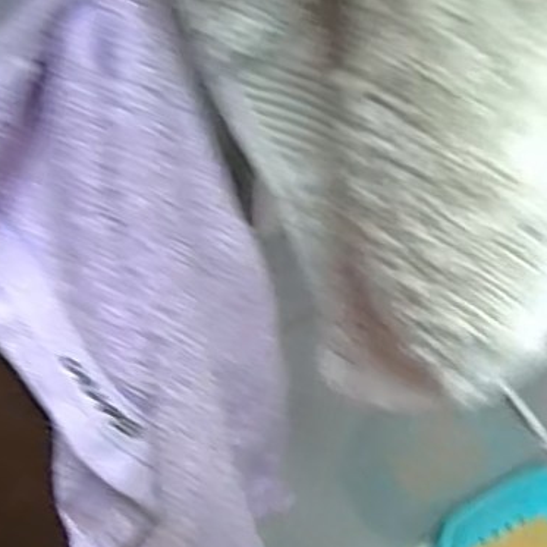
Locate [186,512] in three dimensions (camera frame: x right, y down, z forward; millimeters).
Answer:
(-32, 88, 317)

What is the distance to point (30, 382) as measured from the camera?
26.6 cm

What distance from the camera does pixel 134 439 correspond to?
27.0 centimetres

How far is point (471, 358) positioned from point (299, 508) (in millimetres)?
575

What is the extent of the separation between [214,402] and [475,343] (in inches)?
5.63

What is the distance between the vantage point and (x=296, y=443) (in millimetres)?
723

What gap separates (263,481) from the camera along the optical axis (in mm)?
471

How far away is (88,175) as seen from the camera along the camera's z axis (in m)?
0.227

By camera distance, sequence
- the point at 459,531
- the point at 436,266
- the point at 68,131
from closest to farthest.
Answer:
the point at 436,266 → the point at 68,131 → the point at 459,531

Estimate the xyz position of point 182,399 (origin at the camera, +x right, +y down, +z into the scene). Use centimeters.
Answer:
(-3.0, 4.1, 28.3)

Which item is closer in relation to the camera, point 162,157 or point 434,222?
point 434,222

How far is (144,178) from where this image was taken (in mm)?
232

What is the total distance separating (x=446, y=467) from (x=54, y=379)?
1.776ft

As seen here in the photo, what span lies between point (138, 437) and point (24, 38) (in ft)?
0.414

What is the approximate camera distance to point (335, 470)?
2.407 feet

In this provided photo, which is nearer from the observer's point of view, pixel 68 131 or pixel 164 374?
pixel 68 131

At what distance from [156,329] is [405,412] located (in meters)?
0.515

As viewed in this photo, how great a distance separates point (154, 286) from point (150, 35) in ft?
0.232

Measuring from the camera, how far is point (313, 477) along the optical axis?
0.728 meters

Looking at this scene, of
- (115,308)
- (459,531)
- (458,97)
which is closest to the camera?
(458,97)

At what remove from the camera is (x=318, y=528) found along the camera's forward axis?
73.3 centimetres

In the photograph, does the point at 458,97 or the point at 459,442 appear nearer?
the point at 458,97

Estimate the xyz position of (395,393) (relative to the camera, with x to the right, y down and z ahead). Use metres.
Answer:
(0.102, 0.101, 0.735)
